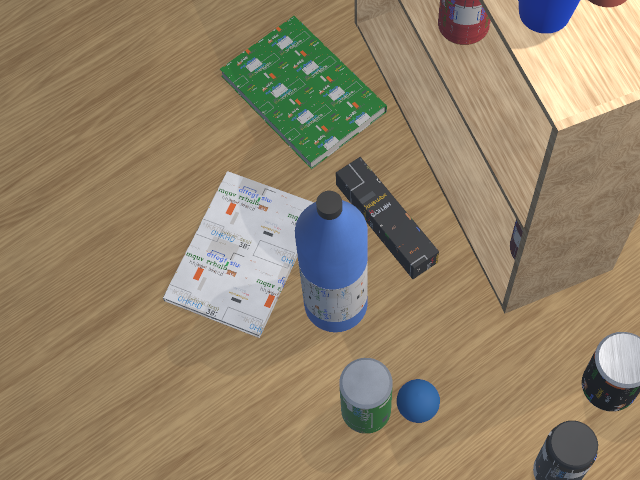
In this picture, how far from the camera is the ball seen at (418, 401)?
The z-distance from the camera to the ball seen at (418, 401) is 1.51 m.
Give the depth of the can seen at (613, 372) relative to the camera.
Relative to the camera, the can seen at (613, 372) sits at a depth of 1.46 m.
From this photo, how wide is the ball seen at (418, 401)?
The span of the ball seen at (418, 401) from edge to edge is 0.05 m.
